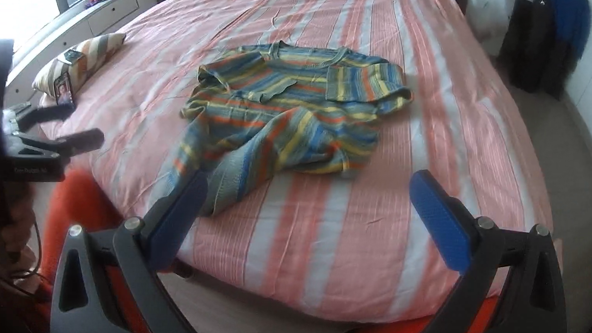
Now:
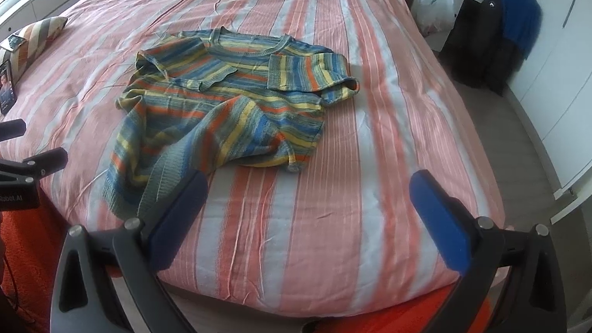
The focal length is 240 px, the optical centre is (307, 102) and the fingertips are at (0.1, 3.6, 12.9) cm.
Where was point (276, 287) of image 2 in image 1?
[320, 287]
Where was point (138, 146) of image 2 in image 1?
[200, 152]
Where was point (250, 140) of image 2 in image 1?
[307, 148]
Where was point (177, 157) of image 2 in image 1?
[237, 162]
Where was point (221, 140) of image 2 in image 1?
[279, 148]
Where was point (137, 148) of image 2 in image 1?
[199, 154]
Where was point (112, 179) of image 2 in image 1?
[173, 181]
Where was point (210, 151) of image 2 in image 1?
[269, 157]
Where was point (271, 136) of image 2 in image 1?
[327, 145]
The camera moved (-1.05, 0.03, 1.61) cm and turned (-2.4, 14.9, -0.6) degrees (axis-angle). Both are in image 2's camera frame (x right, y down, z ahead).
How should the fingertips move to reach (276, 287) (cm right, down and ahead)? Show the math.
Match in image 1: (320, 287)
Lens distortion: too large to triangulate
Estimated depth ≈ 20.6 cm
Right of the camera ≈ -3.4 cm
Down from the camera ≈ 20.6 cm
From the fingertips = (right, down, depth) - fingertips = (-3.4, 20.6, 20.6) - (0.1, 3.6, 12.9) = (-3.5, 17.0, 7.7) cm
Between the fingers? no
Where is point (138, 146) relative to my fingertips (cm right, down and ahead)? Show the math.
Match in image 1: (200, 152)
Lens distortion: too large to triangulate
Estimated depth ≈ 25.5 cm
Right of the camera ≈ -22.4 cm
Down from the camera ≈ 5.8 cm
From the fingertips = (right, down, depth) - fingertips = (-22.4, 5.8, 25.5) - (0.1, 3.6, 12.9) = (-22.5, 2.2, 12.6) cm
Between the fingers? no
